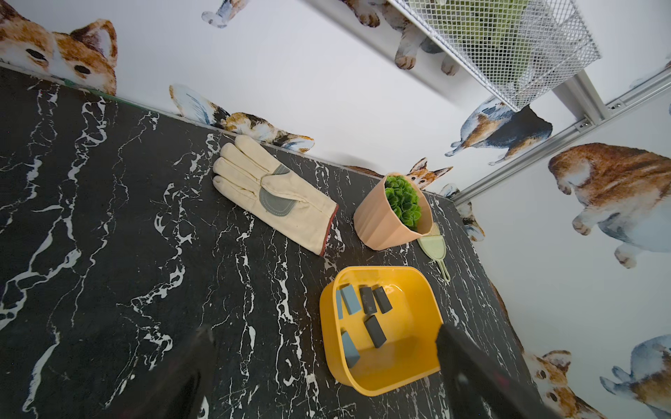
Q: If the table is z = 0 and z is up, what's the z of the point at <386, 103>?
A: 17.7 cm.
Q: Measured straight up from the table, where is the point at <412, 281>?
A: 4.5 cm.
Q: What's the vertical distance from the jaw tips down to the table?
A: 27.2 cm.
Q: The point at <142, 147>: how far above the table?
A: 0.0 cm.
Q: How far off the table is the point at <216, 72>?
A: 9.0 cm.
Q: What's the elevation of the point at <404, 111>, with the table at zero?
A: 18.0 cm.
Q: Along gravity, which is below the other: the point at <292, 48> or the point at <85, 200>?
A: The point at <85, 200>.
